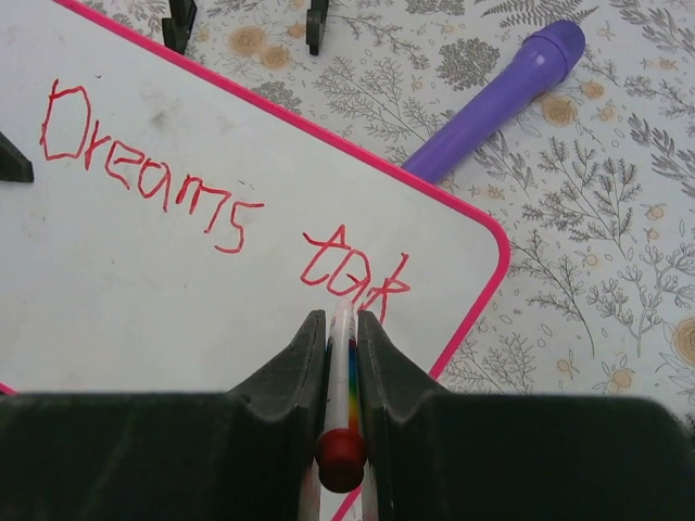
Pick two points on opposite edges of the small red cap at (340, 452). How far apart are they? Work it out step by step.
Physical size ≈ 1.2 cm
Edge pixels: (340, 429), (340, 493)
Apparent size = 493 - 429 = 64 px
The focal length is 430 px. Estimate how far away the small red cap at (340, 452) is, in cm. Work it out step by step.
Depth = focal length · physical size / apparent size = 430 · 1.2 / 64 = 8.1 cm
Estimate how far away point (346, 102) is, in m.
0.413
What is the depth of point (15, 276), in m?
0.283
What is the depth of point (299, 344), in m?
0.112
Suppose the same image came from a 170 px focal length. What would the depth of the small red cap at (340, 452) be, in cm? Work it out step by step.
Depth = focal length · physical size / apparent size = 170 · 1.2 / 64 = 3.2 cm
